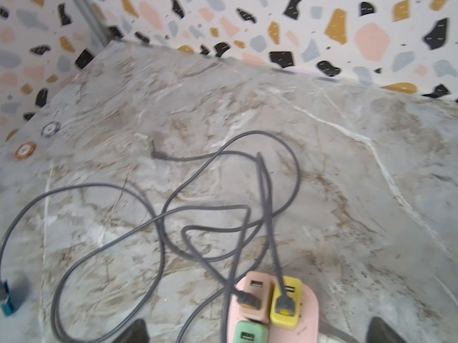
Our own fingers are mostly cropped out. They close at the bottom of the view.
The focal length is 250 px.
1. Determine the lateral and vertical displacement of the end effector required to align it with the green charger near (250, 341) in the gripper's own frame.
Left by 0.8 cm; down by 11.8 cm
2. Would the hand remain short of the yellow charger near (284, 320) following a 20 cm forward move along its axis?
No
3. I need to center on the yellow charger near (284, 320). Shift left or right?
Right
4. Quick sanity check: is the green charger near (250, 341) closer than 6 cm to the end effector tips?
No
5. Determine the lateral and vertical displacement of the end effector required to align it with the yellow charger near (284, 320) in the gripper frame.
Right by 2.2 cm; down by 10.6 cm
